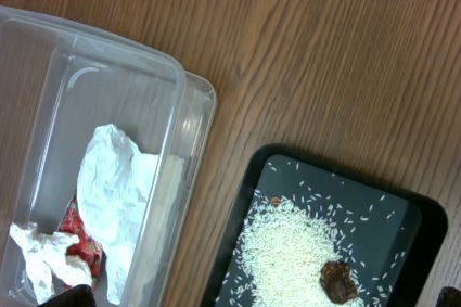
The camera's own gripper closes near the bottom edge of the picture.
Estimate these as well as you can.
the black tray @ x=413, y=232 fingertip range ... 30.1 cm
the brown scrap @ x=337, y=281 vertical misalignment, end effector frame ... down 17.7 cm
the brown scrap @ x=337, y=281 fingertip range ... 28.7 cm
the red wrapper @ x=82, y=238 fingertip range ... 32.9 cm
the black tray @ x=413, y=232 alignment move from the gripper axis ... right 15.0 cm, down 12.7 cm
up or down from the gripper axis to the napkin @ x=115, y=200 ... down
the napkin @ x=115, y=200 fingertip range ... 29.9 cm
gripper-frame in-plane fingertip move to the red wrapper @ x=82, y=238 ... left 18.9 cm, down 13.8 cm
